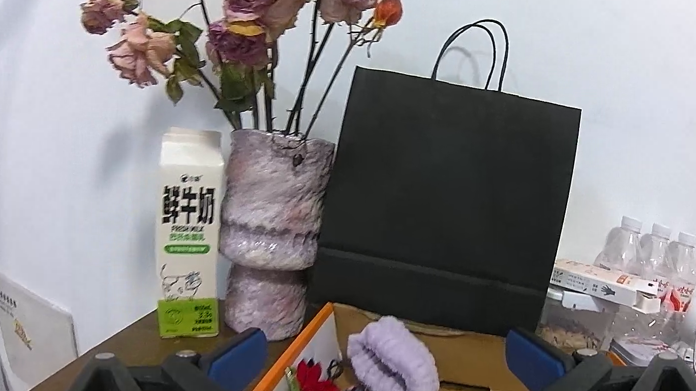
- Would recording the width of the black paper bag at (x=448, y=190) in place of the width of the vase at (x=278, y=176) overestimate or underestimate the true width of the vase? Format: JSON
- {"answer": "overestimate"}
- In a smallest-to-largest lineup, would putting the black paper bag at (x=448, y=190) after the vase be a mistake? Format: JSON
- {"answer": "no"}
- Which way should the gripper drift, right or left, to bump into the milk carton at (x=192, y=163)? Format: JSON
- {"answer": "left"}
